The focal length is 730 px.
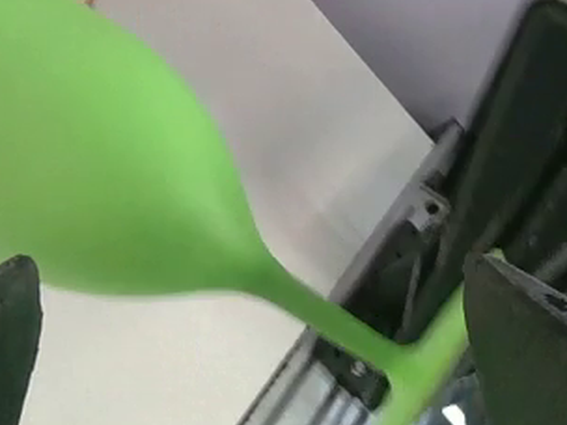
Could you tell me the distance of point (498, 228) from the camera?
209mm

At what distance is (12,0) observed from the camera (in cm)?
18.8

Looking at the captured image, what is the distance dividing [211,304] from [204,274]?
0.35 m

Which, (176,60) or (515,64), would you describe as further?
(176,60)

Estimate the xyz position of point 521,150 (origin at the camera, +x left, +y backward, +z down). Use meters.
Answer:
(-0.068, -0.211, -0.018)

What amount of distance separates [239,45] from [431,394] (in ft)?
1.78

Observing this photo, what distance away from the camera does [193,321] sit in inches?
20.32

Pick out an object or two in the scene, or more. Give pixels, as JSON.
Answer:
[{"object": "glass", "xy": [41, 155]}]

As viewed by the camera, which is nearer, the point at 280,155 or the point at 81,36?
the point at 81,36

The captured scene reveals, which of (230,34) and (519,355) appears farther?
(230,34)

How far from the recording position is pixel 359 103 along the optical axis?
2.531 feet

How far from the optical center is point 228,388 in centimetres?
51.1

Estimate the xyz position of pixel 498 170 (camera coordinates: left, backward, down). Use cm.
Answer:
(-6.2, -21.2, -1.2)

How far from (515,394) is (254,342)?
43.0 centimetres

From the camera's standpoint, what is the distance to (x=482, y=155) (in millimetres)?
215

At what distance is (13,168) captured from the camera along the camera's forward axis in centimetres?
18.0

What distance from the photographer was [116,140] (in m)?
0.18

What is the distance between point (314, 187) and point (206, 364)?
21.9 cm
